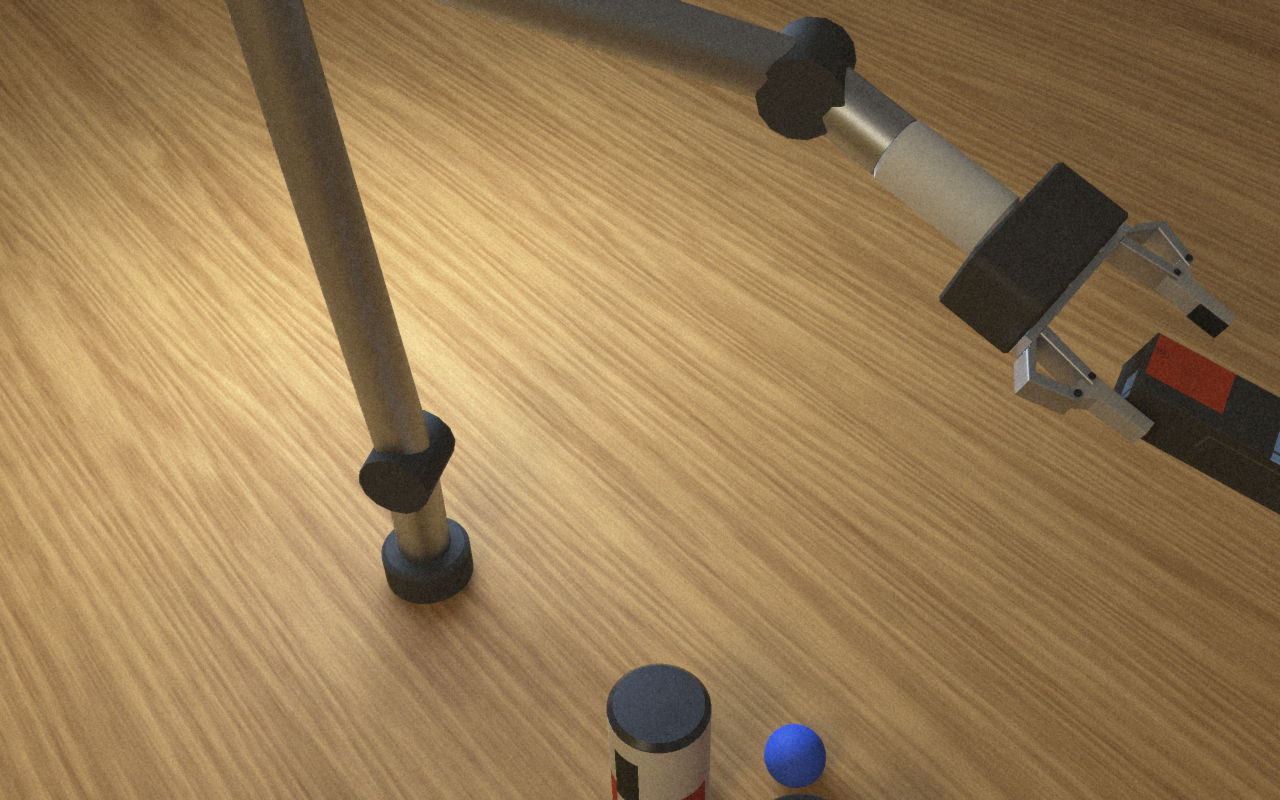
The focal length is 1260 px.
From where the picture was taken, the ball at column 795, row 756 is about 85 cm away.
The distance from the camera to the spot at column 323, row 14 is 182 cm.
The can at column 659, row 735 lies at roughly 77 cm from the camera.
Between the spot at column 430, row 507 and the spot at column 637, row 706, the one that comes first in depth is the spot at column 637, row 706.
